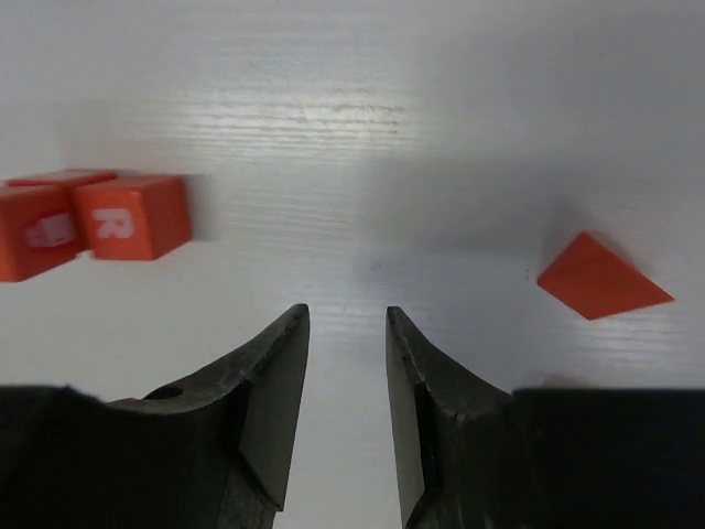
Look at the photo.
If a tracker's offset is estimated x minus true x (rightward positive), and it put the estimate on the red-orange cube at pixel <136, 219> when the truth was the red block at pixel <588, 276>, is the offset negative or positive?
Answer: negative
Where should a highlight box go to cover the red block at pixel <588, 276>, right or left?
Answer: right
